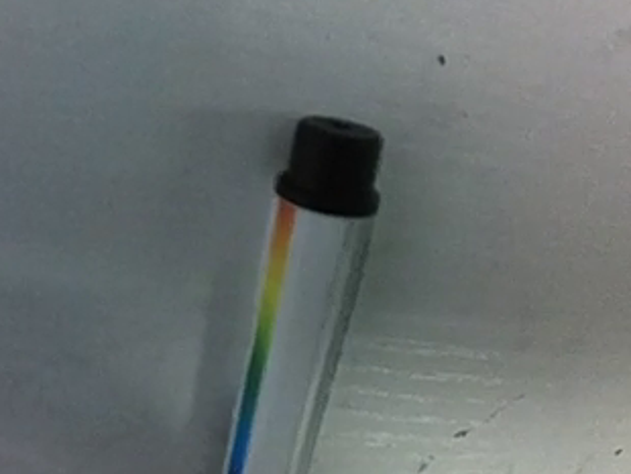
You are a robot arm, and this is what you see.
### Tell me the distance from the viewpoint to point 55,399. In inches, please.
It's roughly 3.3 inches from the lens.

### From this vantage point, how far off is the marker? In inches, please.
It's roughly 3.1 inches from the lens.

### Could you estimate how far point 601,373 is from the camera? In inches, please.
Its depth is about 3.9 inches.

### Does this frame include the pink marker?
No

